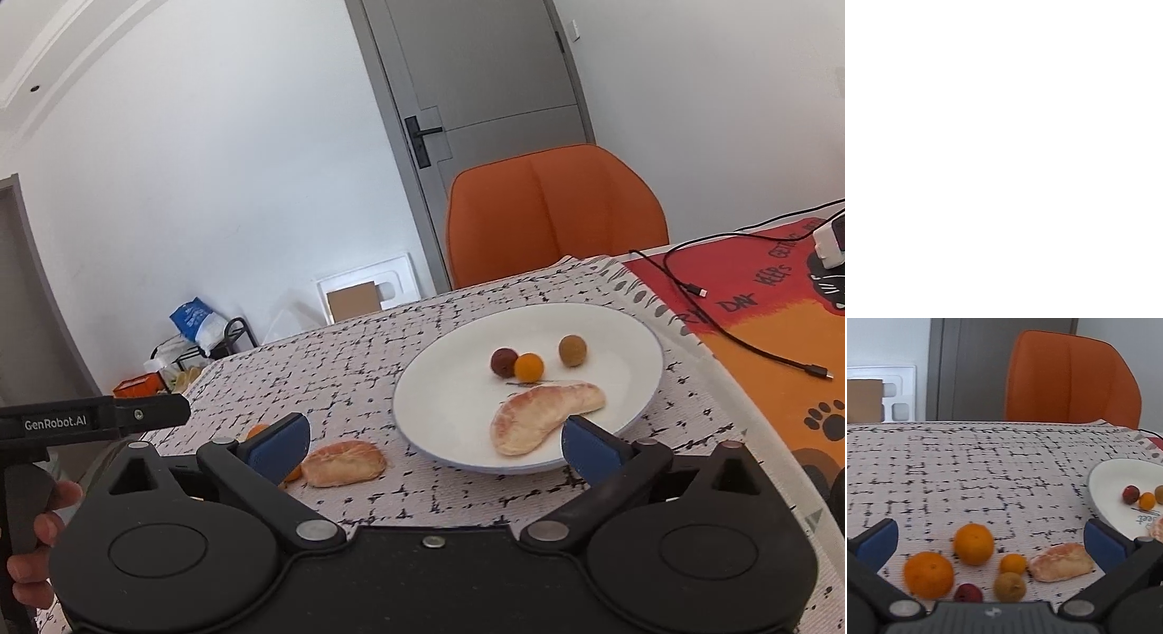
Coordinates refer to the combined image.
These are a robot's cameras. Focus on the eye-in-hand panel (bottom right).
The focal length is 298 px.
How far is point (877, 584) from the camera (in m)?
0.067
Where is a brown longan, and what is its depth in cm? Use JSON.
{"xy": [1009, 586], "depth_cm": 22.6}
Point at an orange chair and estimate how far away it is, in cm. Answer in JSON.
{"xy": [1072, 380], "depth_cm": 86.5}
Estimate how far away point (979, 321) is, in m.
1.565
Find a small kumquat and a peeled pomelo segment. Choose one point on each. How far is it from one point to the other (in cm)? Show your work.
Small kumquat: pixel (1014, 564), depth ≈ 25.3 cm
Peeled pomelo segment: pixel (1062, 562), depth ≈ 26.3 cm
Offset in the image plane ≈ 4.7 cm
Depth offset = 26.3 − 25.3 = 1.0 cm
Distance = √(offset in the image plane² + depth offset²) = √(4.7² + 1.0²) = 4.8 cm
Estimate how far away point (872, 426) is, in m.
0.485
